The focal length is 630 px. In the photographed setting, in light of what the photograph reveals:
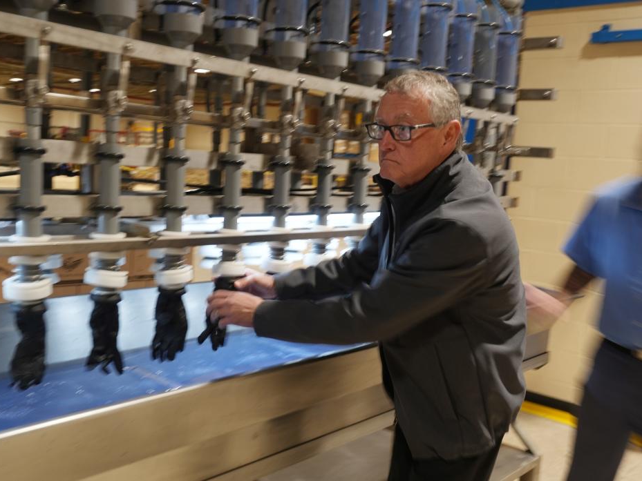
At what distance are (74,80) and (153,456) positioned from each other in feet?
5.61

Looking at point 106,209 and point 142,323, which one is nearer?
point 106,209

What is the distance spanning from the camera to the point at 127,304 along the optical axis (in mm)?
1706

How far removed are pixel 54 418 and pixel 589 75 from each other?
280cm

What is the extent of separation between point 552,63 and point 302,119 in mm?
2004

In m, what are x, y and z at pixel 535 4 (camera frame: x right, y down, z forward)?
(1.06, -1.16, 3.08)

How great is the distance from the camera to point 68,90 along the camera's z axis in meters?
2.82

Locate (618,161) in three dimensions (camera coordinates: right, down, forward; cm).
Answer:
(139, -37, 292)

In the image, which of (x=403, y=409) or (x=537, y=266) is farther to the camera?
(x=537, y=266)

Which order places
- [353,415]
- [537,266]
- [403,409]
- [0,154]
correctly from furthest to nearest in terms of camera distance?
[537,266] > [353,415] > [403,409] > [0,154]

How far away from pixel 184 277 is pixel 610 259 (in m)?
1.11

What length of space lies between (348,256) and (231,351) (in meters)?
0.38

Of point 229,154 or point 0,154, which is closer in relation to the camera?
point 0,154

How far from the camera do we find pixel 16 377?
1170 millimetres

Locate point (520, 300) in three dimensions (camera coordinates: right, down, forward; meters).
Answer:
(0.41, 0.12, 1.29)

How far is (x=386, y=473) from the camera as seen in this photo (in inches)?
67.3

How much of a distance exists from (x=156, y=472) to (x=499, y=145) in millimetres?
1664

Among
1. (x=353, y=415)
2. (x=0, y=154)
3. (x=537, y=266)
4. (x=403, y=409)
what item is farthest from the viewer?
(x=537, y=266)

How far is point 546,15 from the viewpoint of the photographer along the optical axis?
3080 millimetres

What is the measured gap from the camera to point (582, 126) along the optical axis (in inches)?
119

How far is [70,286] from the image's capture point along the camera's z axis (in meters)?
2.25

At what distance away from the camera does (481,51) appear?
209 cm

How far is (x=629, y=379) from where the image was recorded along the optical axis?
1.56 metres
